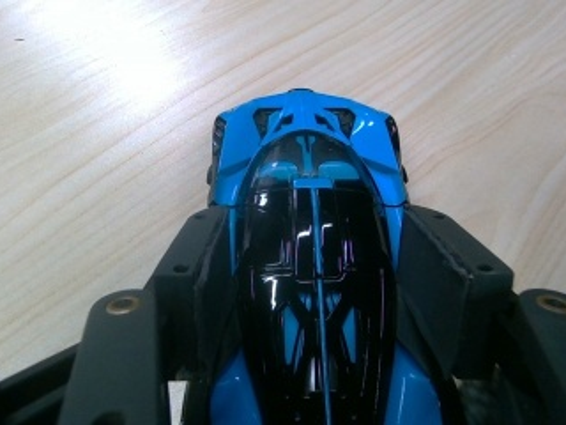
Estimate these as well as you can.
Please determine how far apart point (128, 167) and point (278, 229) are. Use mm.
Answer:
About 95 mm.
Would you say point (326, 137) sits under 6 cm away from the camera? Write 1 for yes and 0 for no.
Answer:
0
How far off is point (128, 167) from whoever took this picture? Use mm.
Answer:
About 158 mm.
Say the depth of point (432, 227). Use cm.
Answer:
About 8.5 cm.
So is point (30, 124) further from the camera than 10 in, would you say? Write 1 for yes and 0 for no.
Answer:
0
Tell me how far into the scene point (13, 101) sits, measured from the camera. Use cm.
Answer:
About 17.6 cm.
